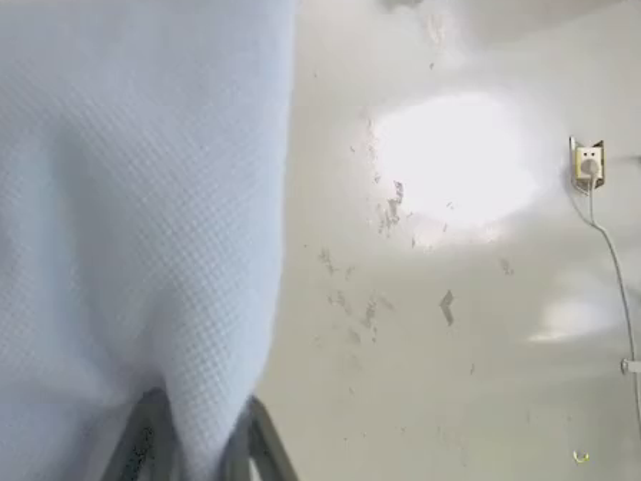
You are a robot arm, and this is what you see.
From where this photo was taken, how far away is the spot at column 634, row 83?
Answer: 2.38 m
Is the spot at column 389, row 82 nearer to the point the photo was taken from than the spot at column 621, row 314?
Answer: Yes
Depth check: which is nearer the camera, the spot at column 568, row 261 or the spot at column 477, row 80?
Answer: The spot at column 477, row 80
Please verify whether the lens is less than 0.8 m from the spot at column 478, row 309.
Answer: No
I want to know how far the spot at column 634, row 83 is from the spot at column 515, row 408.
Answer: 1.31 m
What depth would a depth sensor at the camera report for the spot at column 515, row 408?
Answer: 1.47 m
